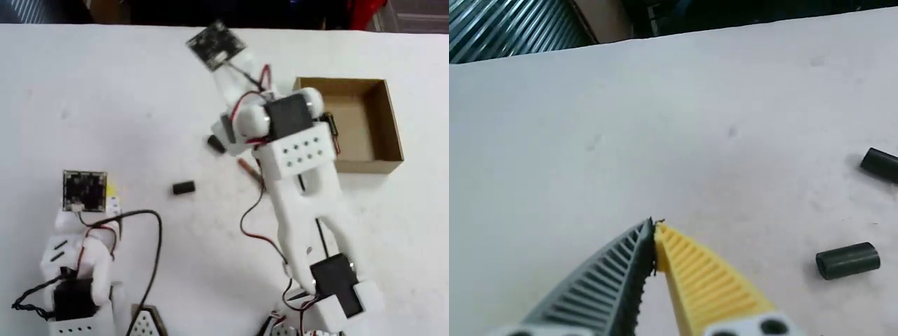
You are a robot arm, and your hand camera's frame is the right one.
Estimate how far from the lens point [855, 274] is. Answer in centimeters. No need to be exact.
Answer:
That's 20 cm.
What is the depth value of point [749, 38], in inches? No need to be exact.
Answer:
The depth is 17 in.
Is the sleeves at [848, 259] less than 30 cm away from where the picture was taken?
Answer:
yep
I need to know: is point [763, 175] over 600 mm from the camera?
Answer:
nope
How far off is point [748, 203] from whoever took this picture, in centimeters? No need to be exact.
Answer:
26 cm.
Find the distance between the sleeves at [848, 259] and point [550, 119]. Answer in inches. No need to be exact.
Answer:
About 13 in.
